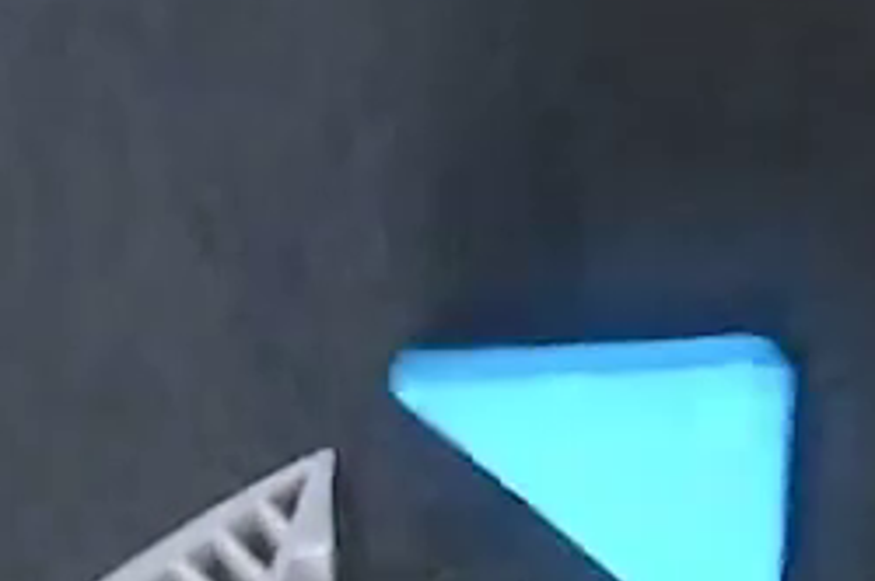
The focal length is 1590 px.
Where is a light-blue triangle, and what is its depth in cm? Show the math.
Position in the image: (631, 488)
Endpoints: (570, 544), (749, 333)
Size in pixels = sqrt((749 - 570)^2 + (544 - 333)^2) = 277 px
Real size ≈ 2.3 cm
Distance from the camera = focal length * real size / size in pixels = 1590 * 2.3 / 277 = 13.2 cm
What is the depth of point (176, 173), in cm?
12.9
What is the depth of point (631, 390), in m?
0.130
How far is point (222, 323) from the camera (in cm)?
13.4
